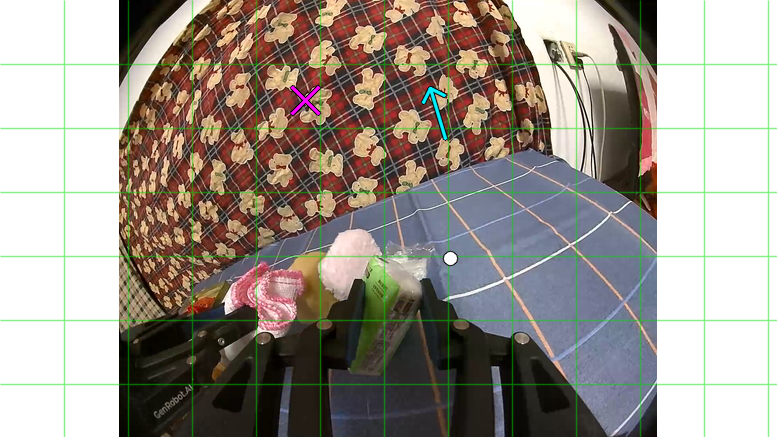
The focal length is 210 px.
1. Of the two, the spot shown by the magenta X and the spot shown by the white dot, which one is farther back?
spot shown by the magenta X
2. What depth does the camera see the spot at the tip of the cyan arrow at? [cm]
31.7
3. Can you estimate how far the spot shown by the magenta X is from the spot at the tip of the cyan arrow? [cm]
23.4
